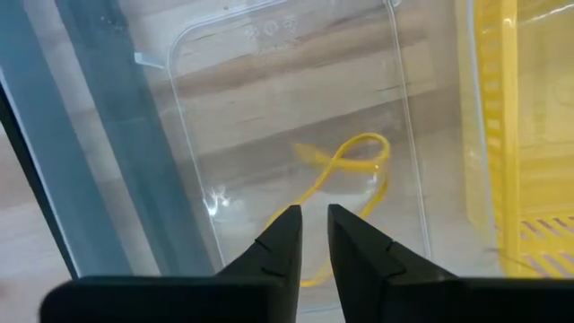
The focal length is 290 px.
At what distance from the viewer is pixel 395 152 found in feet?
0.499

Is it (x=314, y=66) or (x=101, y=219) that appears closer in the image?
(x=314, y=66)

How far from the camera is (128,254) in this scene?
18.3cm

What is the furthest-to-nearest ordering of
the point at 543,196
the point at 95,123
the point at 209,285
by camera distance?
the point at 95,123 > the point at 543,196 > the point at 209,285

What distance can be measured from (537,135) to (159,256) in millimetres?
219

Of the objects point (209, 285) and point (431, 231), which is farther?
point (431, 231)

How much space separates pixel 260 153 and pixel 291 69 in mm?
47

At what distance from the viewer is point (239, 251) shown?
17.3 cm

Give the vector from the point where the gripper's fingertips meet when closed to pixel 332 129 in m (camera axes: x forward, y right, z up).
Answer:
(0.044, 0.012, 0.037)

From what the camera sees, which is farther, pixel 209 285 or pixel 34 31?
pixel 34 31

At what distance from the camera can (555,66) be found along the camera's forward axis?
134 mm

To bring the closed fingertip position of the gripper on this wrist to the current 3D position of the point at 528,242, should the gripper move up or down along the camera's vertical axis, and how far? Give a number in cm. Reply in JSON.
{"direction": "down", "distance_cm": 2.2}

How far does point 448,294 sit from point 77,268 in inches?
7.32

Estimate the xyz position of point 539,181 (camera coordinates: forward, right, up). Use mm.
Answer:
(145, 126, -9)

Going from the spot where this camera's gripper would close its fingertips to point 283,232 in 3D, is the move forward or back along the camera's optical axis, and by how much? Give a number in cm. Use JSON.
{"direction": "back", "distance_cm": 3.0}

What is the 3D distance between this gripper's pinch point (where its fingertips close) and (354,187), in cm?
5.5

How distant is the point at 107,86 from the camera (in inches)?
6.37

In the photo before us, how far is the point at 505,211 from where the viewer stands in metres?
0.097

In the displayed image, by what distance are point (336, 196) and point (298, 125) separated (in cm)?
4.5

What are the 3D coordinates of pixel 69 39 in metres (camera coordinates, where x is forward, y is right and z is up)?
(0.159, -0.122, 0.069)

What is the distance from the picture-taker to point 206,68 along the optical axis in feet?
0.506

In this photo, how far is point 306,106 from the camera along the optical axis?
0.500 ft

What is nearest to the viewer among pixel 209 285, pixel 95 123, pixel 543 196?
pixel 209 285

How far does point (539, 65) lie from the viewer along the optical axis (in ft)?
0.443

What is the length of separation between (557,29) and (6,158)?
1.004 ft

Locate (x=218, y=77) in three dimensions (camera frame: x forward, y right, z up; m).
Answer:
(0.155, -0.038, 0.046)

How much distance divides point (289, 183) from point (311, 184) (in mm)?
12
